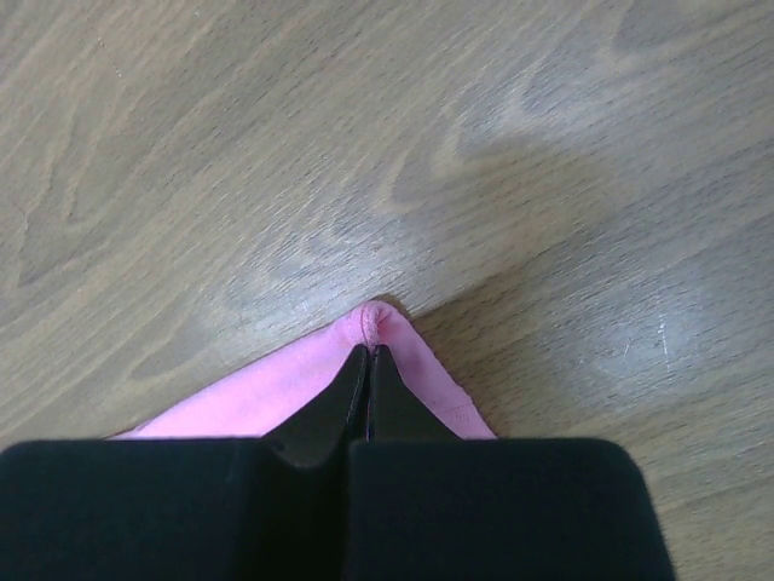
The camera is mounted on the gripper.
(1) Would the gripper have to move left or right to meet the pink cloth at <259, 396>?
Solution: Left.
